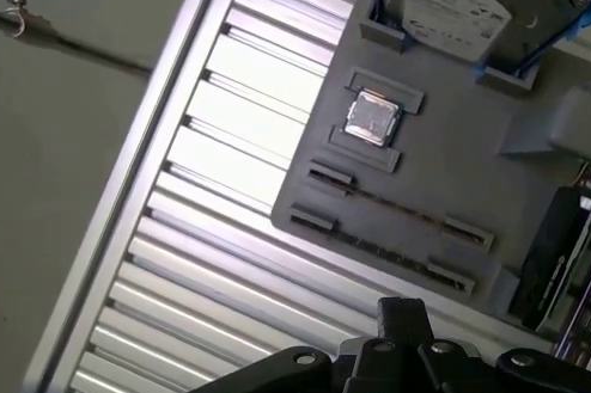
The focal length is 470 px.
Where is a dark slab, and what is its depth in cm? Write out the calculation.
Position in the image: (556, 247)
Edge pixels: (520, 318), (578, 188)
Apparent size = √((578 - 520)² + (318 - 188)²) = 142 px
Real size ≈ 9.0 cm
Depth = focal length × real size / apparent size = 470 × 9.0 / 142 = 29.8 cm
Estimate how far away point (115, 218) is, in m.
0.377
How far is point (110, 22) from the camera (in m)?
1.184
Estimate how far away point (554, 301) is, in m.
0.287
